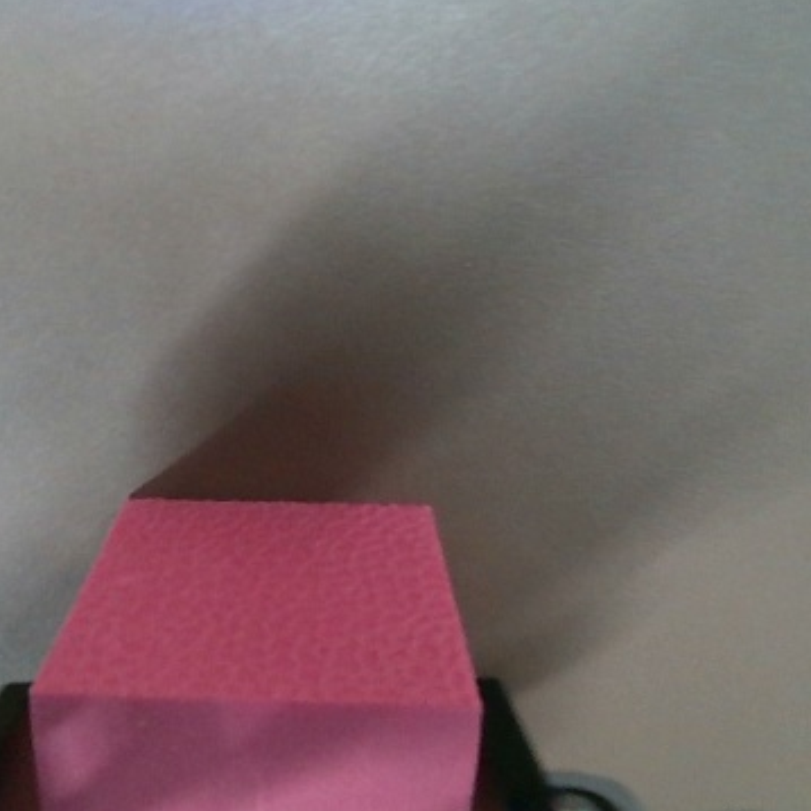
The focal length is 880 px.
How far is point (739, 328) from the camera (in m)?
0.158
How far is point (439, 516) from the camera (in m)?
0.171
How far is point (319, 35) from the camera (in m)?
0.144
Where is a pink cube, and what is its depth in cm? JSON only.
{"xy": [254, 694], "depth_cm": 11.7}
